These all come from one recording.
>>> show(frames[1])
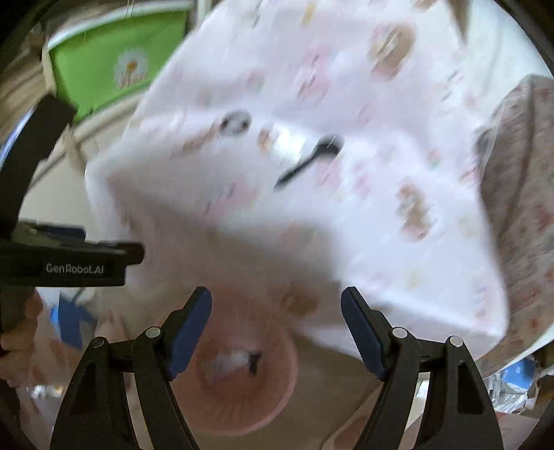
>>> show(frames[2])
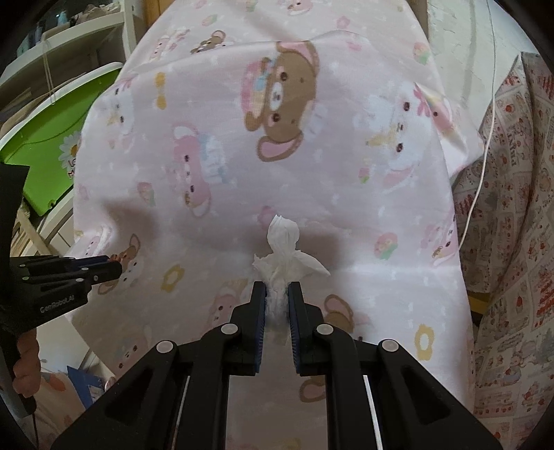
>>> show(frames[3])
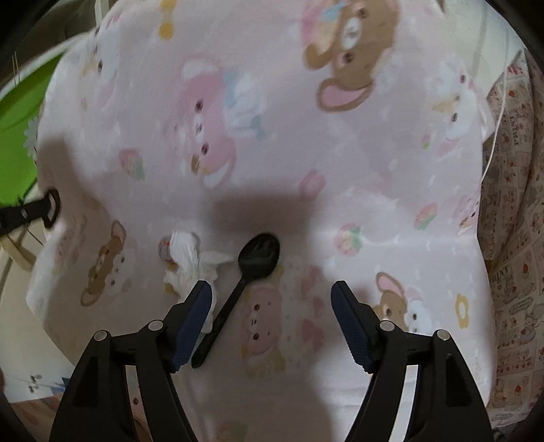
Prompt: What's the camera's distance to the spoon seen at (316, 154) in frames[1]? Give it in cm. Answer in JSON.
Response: {"estimate_cm": 23.2}

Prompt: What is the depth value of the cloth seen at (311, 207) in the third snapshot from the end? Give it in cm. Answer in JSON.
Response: {"estimate_cm": 18.2}

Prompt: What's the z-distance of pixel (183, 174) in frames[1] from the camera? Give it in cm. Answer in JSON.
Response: {"estimate_cm": 20.2}

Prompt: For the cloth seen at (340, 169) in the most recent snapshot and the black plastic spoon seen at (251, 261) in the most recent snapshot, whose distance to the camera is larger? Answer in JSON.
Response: {"estimate": "black plastic spoon"}

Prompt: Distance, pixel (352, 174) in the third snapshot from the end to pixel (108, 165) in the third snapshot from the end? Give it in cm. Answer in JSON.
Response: {"estimate_cm": 31.6}

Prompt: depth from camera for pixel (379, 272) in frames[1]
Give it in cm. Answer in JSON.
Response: {"estimate_cm": 14.6}

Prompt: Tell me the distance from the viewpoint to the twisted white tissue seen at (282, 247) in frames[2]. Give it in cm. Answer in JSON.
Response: {"estimate_cm": 15.0}

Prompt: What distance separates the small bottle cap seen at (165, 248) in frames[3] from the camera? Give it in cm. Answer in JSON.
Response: {"estimate_cm": 16.5}

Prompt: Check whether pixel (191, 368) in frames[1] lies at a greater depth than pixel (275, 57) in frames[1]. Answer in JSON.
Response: {"estimate": true}

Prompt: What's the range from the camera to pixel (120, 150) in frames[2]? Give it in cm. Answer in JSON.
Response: {"estimate_cm": 17.8}

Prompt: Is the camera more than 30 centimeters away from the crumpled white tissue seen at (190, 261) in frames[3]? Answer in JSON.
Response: {"estimate": false}

